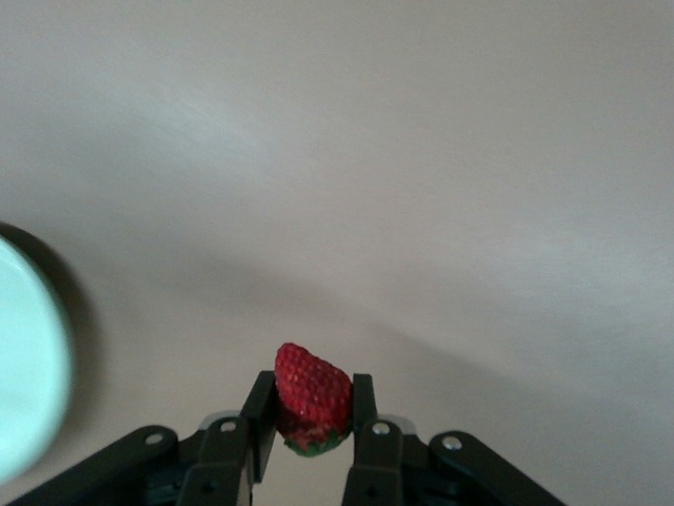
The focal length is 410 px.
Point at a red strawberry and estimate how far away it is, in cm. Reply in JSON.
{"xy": [314, 390], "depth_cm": 13.8}
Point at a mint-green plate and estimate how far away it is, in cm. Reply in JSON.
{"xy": [36, 352], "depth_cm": 28.9}
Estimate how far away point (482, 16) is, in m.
0.249
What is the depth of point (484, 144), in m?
0.255
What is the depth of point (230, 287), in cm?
27.8
